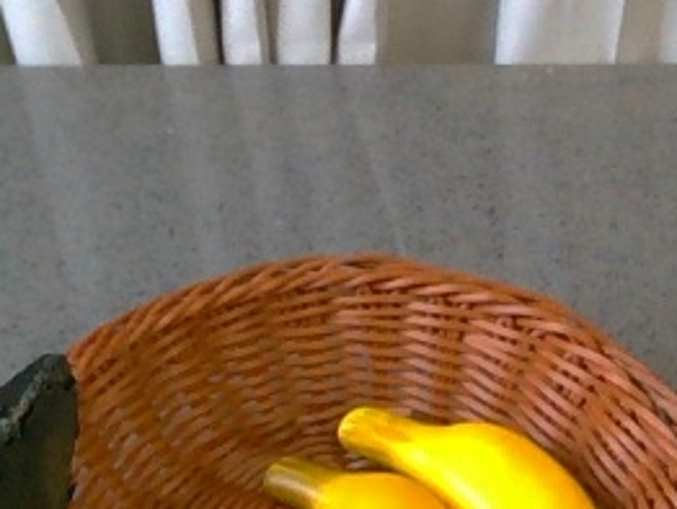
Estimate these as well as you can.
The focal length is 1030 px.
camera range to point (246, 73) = 64.1 centimetres
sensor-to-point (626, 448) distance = 32.3 centimetres
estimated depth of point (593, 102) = 58.7 centimetres
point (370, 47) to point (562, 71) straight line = 11.9 centimetres
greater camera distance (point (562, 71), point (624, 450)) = point (562, 71)
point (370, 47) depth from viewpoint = 62.8 centimetres
